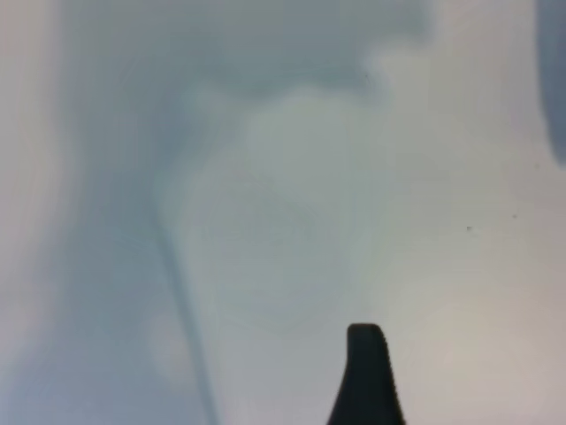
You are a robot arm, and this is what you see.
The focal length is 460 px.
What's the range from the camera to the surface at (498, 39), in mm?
208
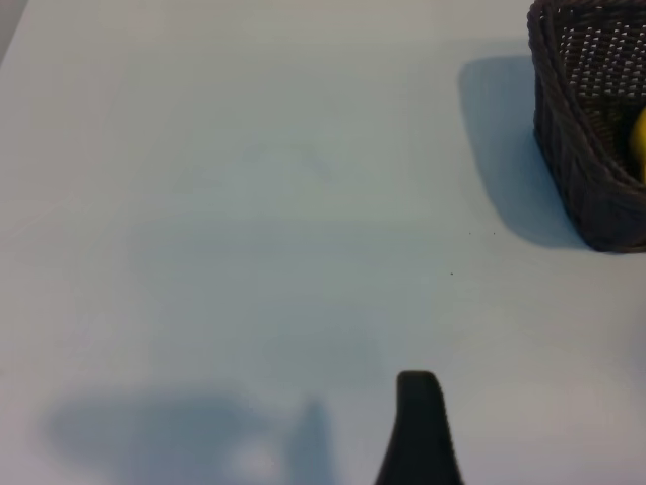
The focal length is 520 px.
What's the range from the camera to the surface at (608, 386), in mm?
279
